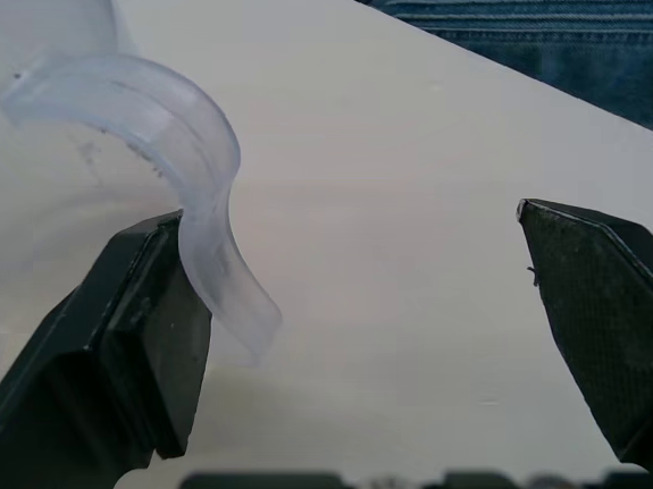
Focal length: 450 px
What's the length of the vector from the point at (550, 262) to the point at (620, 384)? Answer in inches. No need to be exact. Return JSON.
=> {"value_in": 1}
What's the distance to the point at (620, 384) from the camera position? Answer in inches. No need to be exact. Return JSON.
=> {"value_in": 3}
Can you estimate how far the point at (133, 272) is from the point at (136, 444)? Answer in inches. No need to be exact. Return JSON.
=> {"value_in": 1}
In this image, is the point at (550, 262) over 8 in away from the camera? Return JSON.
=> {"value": false}
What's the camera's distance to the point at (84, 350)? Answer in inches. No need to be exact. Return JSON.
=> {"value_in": 2}
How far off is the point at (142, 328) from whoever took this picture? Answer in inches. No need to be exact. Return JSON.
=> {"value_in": 2}
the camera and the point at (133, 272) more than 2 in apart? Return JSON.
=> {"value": true}
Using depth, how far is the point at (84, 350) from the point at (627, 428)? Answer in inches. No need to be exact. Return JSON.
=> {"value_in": 3}
